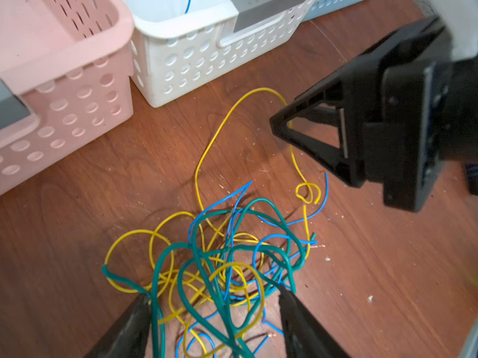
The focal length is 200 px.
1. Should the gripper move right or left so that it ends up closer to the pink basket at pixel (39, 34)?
Left.
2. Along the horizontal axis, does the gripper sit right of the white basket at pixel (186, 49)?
Yes.
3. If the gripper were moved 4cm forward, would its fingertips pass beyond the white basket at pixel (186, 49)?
No.
